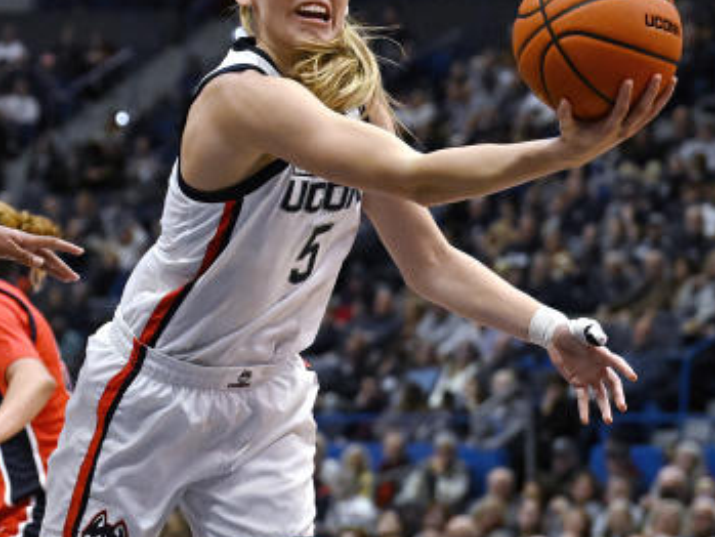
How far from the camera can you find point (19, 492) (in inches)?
252

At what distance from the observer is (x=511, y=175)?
13.9ft

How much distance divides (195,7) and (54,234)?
2320 cm

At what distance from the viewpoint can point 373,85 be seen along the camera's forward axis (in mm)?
5376

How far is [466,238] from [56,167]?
632 centimetres

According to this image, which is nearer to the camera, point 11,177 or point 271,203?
point 271,203

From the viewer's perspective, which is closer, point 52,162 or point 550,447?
point 550,447

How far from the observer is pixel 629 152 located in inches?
792

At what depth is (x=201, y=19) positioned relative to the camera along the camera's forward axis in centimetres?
2858

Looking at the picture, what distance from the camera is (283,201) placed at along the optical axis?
5117 mm

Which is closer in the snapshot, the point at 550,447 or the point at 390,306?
the point at 550,447

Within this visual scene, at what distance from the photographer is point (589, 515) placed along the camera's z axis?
1403 centimetres

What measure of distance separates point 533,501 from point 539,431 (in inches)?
86.7

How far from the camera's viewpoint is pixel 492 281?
16.9 ft

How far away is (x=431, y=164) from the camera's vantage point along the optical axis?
4336 mm

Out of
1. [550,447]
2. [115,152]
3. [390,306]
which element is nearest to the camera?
[550,447]

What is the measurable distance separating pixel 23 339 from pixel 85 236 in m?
16.6

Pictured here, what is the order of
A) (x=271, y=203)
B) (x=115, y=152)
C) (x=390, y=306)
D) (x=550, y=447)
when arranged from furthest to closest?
(x=115, y=152)
(x=390, y=306)
(x=550, y=447)
(x=271, y=203)

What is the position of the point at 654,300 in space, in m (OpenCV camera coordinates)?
(2.22, 0.24, 17.40)

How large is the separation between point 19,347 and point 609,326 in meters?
11.5

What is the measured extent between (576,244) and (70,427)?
13.8 metres

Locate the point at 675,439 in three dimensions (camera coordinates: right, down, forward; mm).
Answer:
(2164, 1174, 15903)

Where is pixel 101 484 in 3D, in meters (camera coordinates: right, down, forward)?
(-0.58, 0.49, 5.13)
